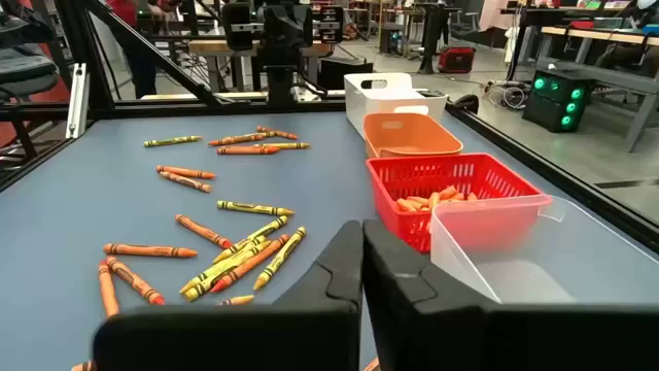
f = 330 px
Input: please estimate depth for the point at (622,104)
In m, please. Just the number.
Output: 3.225
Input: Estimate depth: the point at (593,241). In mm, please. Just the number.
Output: 262
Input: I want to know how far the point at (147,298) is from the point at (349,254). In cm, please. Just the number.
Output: 25.3
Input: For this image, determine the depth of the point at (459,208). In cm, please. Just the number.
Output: 28.3
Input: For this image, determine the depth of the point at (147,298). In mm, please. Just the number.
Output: 267
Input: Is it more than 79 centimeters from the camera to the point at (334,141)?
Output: no
